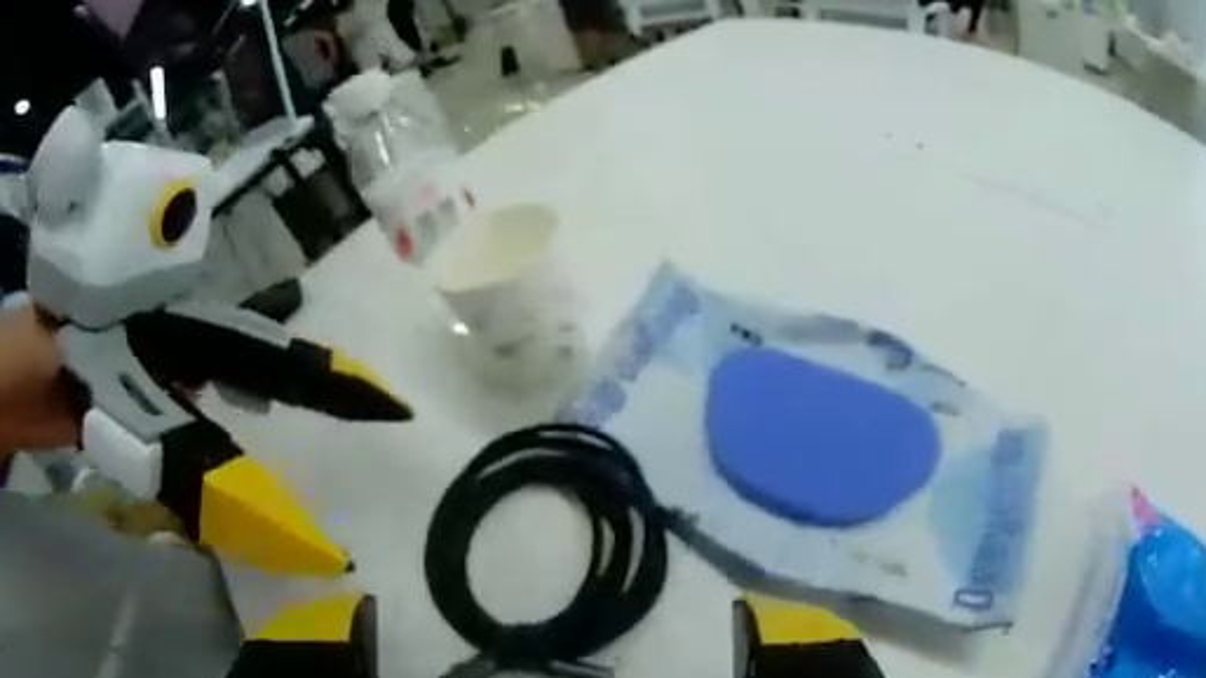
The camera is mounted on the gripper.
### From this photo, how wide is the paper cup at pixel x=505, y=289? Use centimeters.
5.5 centimeters

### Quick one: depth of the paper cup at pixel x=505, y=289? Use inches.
8.3 inches

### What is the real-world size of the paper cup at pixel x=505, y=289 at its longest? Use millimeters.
94 millimeters

